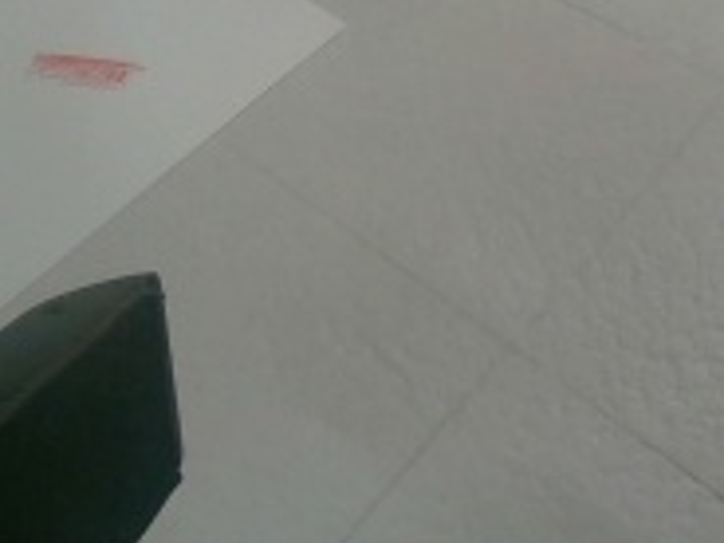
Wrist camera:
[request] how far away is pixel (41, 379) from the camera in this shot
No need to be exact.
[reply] 8 centimetres
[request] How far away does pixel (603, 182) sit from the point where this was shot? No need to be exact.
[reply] 20 centimetres
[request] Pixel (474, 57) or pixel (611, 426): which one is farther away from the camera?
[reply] pixel (474, 57)
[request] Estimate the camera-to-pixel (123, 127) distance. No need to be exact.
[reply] 24 centimetres
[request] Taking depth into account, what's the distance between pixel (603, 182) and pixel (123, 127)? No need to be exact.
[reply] 13 centimetres
